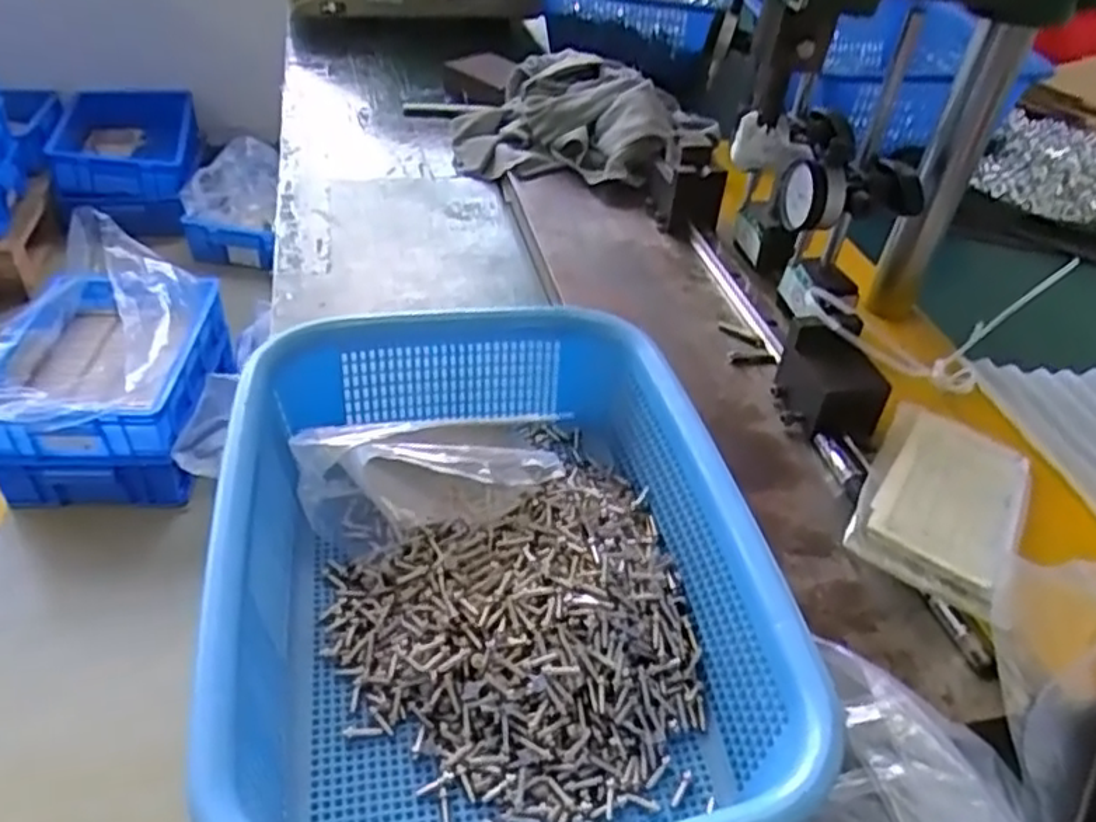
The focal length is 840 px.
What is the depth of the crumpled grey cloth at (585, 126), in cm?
76.3
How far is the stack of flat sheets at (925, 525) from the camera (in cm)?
42.2
